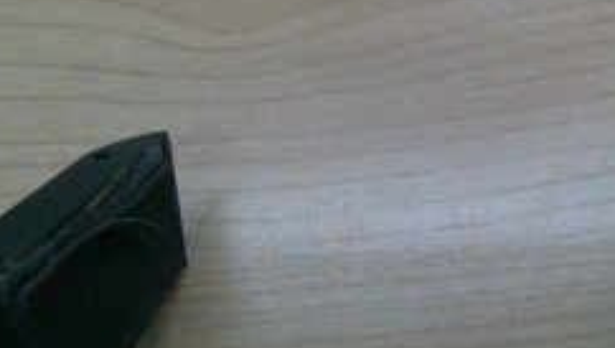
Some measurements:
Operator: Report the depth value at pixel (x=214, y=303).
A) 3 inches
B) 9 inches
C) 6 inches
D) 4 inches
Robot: D
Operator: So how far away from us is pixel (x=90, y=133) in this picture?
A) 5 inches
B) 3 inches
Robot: A
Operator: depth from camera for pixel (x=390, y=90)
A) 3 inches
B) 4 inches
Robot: B
